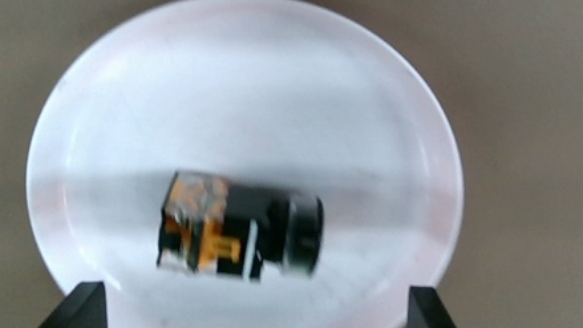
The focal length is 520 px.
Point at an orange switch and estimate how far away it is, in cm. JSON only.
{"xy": [238, 225], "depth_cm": 20.5}
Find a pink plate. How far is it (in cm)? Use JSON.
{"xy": [252, 55], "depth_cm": 21.4}
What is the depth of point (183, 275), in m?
0.250
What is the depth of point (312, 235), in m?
0.211
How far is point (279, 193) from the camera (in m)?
0.238
